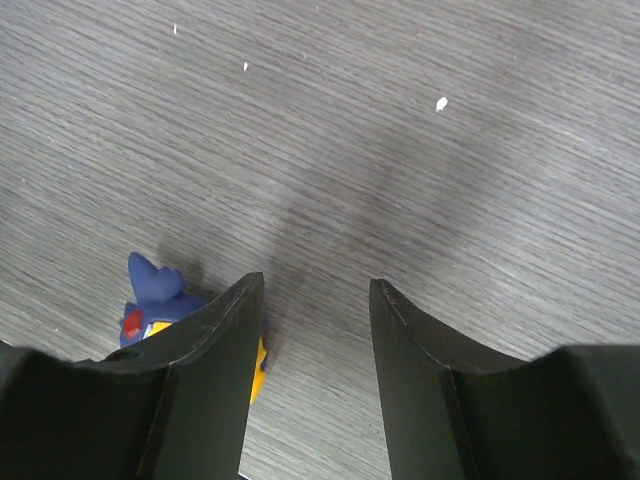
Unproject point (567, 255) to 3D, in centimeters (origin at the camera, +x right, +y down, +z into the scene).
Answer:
(9.5, 0.6, 15.0)

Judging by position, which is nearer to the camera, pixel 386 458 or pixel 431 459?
pixel 431 459

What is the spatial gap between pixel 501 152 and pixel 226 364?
0.124 m

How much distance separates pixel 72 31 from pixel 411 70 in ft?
0.483

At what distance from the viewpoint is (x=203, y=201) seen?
170mm

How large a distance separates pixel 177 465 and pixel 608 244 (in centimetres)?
16.0

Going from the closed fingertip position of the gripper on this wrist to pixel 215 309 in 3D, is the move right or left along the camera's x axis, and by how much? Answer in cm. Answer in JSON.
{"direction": "left", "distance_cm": 2.6}

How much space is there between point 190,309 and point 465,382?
121mm

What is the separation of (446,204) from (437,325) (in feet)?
0.236

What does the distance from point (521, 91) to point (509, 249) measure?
2.35 inches

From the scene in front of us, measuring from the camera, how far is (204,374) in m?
0.076

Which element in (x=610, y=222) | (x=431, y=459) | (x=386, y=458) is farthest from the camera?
(x=386, y=458)

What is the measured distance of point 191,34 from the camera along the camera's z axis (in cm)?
16.2

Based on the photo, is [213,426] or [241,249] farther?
[241,249]

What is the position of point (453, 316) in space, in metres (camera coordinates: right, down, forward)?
(0.054, 0.031, 0.160)

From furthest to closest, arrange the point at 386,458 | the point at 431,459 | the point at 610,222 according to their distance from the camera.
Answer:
the point at 386,458
the point at 610,222
the point at 431,459

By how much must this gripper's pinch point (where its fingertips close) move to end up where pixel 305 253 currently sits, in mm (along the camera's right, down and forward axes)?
(-4, -12, 17)

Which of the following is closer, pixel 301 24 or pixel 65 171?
pixel 301 24

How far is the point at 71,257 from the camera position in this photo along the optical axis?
0.605 ft

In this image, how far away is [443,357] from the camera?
7.2 cm

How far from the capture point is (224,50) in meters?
0.160

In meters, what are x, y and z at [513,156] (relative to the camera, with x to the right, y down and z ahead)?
(0.073, -0.032, 0.148)

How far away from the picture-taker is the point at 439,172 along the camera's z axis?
6.04 inches

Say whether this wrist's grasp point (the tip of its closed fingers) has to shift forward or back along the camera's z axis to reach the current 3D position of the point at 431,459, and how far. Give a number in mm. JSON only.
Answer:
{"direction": "back", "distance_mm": 76}

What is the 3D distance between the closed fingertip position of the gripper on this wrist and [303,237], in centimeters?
2.5

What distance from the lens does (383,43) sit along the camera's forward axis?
15.0 centimetres

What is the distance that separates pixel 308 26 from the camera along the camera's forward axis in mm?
154
